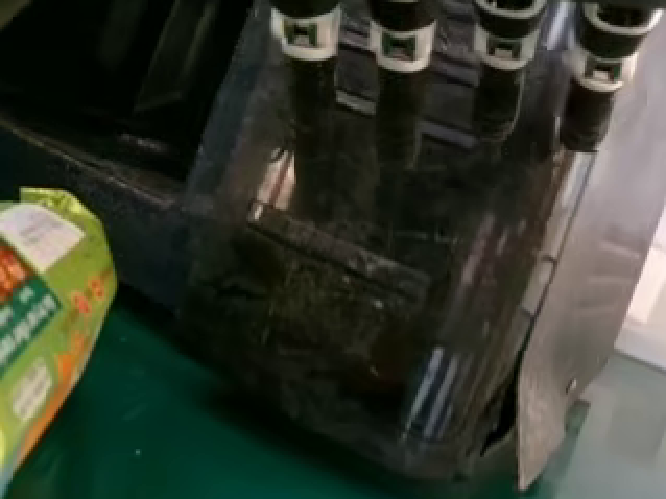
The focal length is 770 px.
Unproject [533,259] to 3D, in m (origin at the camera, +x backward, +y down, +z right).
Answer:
(-0.203, 0.003, 0.054)

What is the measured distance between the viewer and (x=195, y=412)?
0.797 ft

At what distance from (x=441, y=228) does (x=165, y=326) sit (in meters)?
0.133

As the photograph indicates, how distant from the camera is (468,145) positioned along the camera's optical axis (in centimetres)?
21.0

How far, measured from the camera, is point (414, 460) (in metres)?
0.215

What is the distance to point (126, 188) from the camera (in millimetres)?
307

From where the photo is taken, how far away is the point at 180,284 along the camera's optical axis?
28.6cm

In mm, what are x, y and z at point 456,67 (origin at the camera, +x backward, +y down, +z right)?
(-212, -52, 35)

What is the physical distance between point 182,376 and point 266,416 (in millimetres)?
32

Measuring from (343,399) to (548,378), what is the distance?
0.220ft

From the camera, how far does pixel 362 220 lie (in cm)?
22.4

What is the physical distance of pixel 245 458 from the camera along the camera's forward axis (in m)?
0.224

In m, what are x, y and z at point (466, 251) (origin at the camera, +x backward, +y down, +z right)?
(-0.209, 0.001, 0.037)

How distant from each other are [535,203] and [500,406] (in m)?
0.060

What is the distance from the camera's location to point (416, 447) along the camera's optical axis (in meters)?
0.215

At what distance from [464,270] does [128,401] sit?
0.109 meters

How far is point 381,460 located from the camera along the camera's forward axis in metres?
0.219

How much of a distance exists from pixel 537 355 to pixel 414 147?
7.2 centimetres
